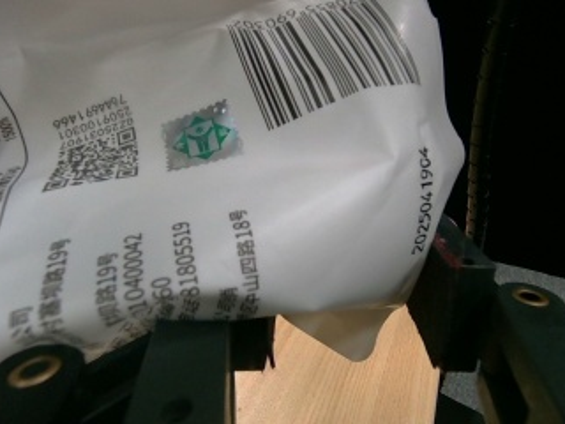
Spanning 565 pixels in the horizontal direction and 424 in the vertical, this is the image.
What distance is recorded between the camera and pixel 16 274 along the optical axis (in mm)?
64

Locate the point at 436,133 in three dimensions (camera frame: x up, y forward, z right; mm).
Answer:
(15, 70, 29)

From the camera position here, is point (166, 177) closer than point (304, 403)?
Yes

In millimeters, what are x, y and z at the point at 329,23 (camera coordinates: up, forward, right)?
(35, 70, 9)

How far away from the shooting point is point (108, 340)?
64 millimetres

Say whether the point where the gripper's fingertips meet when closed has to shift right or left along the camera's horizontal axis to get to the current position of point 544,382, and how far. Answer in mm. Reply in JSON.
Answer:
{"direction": "right", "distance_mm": 20}

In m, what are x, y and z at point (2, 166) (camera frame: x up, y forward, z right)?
(0.008, 0.071, -0.051)

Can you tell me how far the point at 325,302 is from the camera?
0.217 ft

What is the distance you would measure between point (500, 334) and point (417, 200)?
0.028 metres

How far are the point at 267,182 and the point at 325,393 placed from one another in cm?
17.6

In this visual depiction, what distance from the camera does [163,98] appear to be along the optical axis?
72mm

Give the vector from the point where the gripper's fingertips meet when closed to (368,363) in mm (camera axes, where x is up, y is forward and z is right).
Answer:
(-83, 111, 35)

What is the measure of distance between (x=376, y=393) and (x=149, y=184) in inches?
7.40

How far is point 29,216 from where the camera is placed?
0.223ft

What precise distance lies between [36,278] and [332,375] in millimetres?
186

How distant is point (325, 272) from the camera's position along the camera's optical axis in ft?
0.210

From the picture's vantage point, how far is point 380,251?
67 millimetres

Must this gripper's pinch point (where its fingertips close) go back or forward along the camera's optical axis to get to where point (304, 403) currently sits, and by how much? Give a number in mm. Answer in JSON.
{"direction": "forward", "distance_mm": 88}

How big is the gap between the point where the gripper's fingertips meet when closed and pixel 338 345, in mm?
37

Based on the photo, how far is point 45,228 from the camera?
67 mm

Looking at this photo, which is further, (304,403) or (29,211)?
(304,403)

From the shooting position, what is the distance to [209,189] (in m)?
0.066

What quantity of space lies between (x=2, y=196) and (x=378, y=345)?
0.216 metres

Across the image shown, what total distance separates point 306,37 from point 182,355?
5.8 centimetres

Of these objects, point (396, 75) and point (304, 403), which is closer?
point (396, 75)
